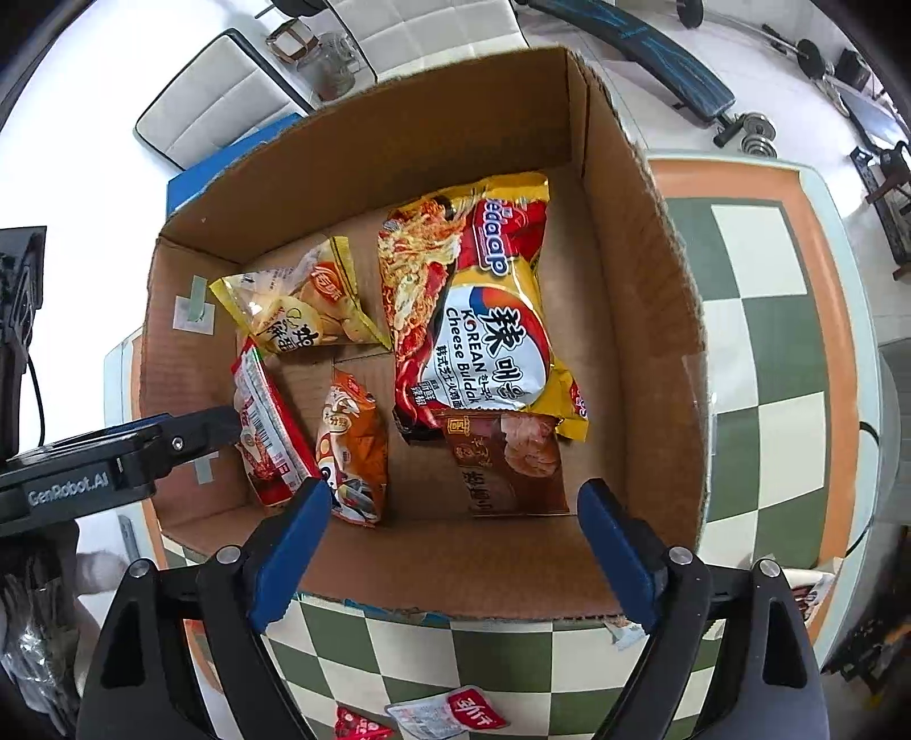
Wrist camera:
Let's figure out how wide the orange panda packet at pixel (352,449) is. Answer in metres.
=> roughly 0.047 m
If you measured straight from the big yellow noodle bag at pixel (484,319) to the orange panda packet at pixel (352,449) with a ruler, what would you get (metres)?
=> Around 0.114 m.
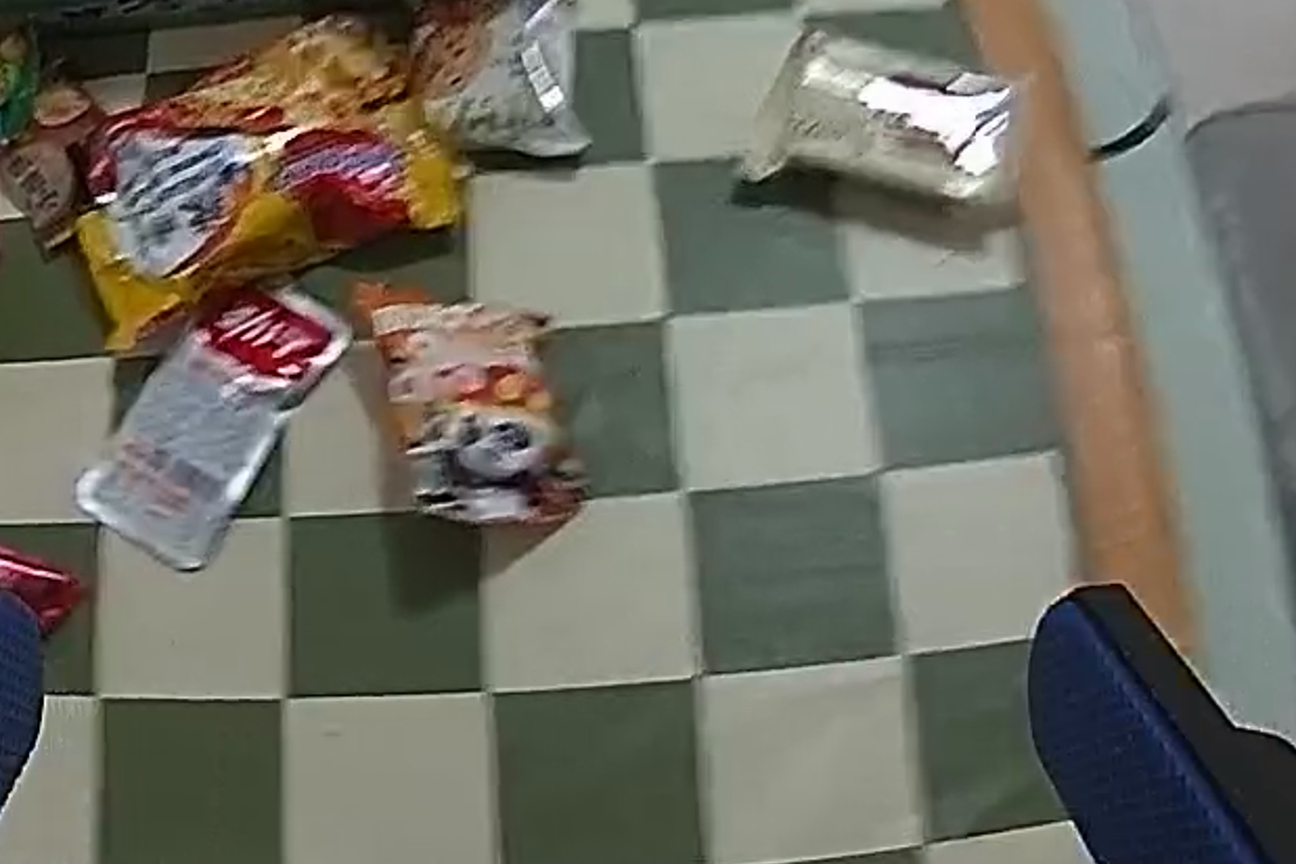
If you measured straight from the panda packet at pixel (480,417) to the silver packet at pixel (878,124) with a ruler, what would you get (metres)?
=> Around 0.223 m.
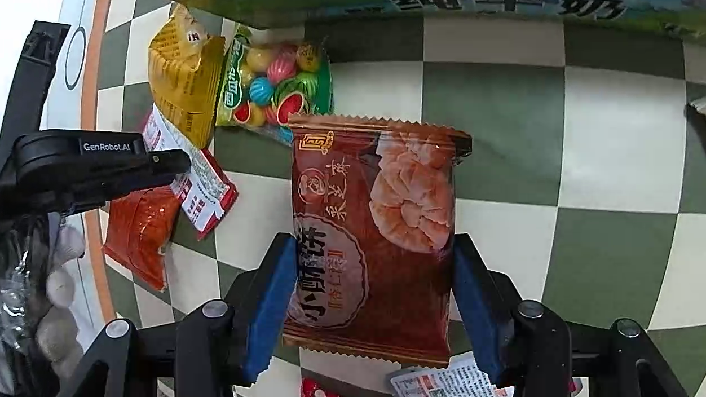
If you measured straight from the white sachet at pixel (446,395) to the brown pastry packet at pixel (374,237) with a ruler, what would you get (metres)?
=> Around 0.155 m.
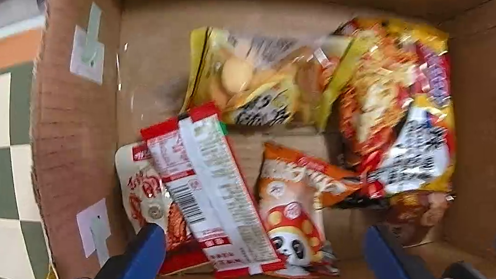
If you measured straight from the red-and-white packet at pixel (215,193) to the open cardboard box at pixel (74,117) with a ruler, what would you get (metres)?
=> Around 0.108 m.
